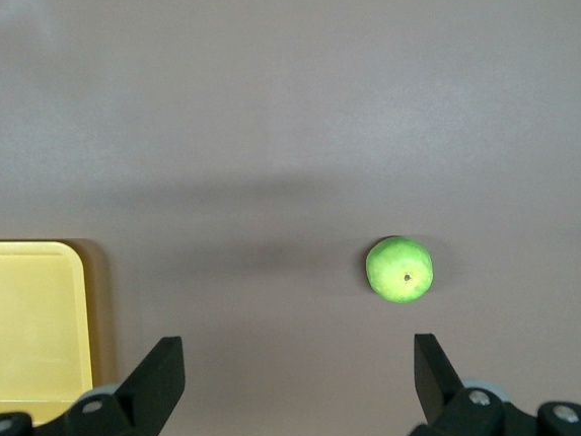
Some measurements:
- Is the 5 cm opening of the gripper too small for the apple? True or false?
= true
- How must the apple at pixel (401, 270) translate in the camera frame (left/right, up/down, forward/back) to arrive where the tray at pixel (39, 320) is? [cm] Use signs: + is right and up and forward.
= [-48.4, -8.9, 9.5]
